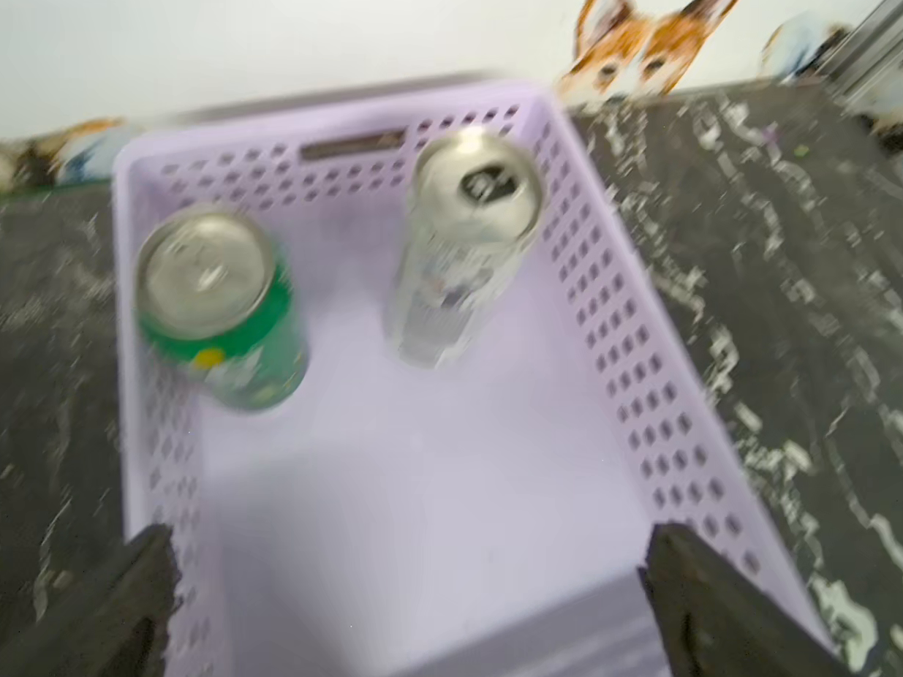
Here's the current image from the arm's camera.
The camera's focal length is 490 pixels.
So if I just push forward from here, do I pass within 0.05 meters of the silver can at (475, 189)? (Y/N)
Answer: Y
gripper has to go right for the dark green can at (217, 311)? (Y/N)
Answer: N
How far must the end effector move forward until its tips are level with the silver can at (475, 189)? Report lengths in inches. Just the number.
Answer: 4.8
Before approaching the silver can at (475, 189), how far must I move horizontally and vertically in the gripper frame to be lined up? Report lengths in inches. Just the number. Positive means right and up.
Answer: [0.9, 1.1]
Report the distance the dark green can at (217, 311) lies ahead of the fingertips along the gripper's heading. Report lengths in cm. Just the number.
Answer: 10.2
